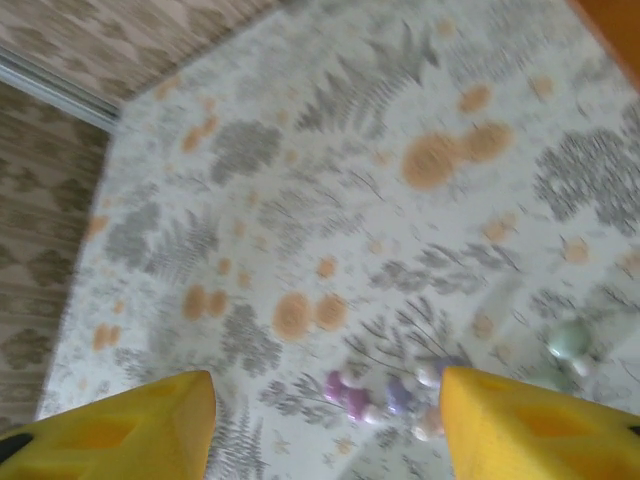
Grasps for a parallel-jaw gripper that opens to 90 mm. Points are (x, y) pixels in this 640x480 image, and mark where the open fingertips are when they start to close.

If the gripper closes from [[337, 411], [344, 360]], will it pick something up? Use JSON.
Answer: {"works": true}

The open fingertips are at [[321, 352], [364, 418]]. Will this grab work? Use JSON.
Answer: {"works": true}

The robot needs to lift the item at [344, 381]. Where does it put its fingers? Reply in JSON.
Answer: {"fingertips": [[340, 355], [342, 417]]}

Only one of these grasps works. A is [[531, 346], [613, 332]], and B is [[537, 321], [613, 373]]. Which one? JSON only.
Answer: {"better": "A", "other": "slips"}

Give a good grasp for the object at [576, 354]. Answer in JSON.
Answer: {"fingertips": [[529, 342], [621, 349]]}

